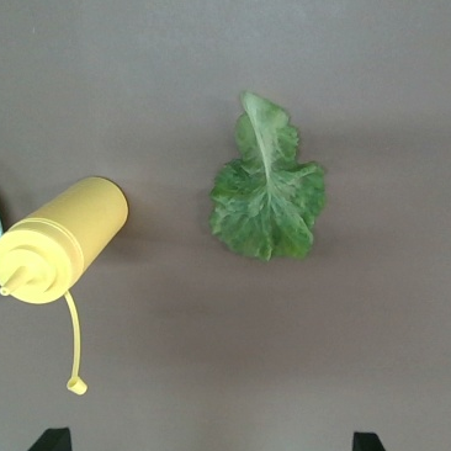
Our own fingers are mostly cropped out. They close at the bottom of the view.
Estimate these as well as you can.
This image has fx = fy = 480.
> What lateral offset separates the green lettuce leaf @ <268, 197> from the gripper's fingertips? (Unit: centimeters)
It comes to 3.4 centimeters to the right.
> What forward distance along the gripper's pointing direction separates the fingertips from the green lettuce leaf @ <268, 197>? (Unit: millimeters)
327 millimeters more.
